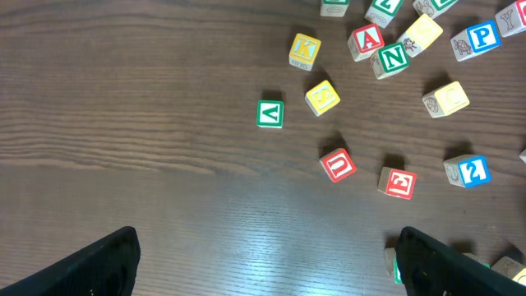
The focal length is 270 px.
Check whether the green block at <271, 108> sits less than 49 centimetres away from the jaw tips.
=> yes
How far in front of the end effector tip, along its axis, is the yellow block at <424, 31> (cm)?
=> That'd be 25.8 centimetres.
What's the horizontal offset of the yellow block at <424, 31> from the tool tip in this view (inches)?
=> Estimate: 7.1 inches right.
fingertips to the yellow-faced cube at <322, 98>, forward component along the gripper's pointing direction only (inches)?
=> Approx. 9.3 inches.
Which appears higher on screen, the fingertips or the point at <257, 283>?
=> The fingertips are higher in the image.
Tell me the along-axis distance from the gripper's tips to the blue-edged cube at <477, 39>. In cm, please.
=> That'd be 24.9 centimetres.
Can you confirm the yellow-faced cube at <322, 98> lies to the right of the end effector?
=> yes
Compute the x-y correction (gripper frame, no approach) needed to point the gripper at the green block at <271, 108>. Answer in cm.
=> You'd move 0.8 centimetres right and 2.5 centimetres down.
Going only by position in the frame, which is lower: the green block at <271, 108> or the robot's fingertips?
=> In the frame, the robot's fingertips appear lower than the green block at <271, 108>.
